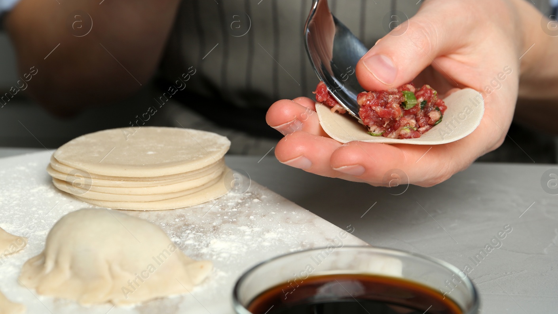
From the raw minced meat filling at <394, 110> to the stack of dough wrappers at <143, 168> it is 0.126 meters.
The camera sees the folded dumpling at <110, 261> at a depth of 0.328 meters.
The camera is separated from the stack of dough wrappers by 0.396 meters.
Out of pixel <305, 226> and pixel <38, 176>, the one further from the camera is pixel <38, 176>.
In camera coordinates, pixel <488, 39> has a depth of 0.453 meters.
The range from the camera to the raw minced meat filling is 0.407 meters.
